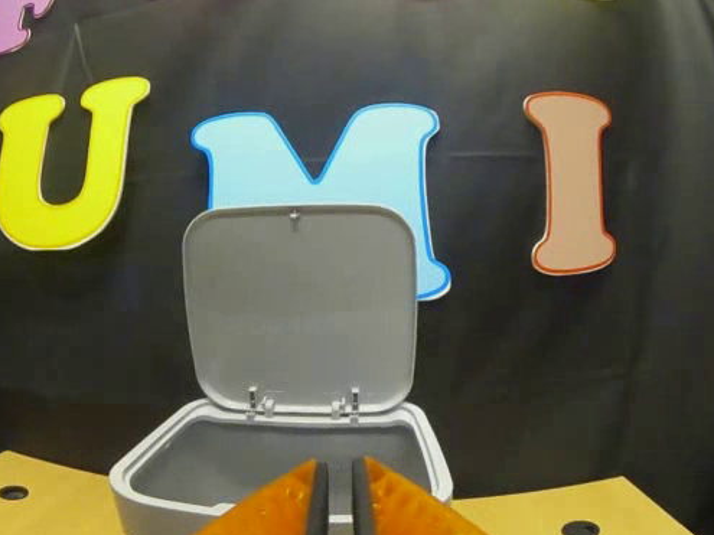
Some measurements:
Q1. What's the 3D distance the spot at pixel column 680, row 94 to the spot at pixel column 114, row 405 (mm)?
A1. Looks like 1078 millimeters.

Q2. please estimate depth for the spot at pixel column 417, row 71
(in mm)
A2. Depth: 588 millimeters.

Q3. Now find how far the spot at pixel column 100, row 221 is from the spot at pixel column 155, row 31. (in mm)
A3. About 364 millimeters.

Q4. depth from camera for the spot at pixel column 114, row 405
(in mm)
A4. About 610 millimeters.

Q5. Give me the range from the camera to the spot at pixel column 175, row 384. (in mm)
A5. About 605 millimeters from the camera.

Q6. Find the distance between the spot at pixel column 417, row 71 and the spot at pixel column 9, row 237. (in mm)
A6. Somewhere around 691 millimeters.

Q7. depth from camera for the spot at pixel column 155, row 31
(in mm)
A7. Roughly 600 millimeters.

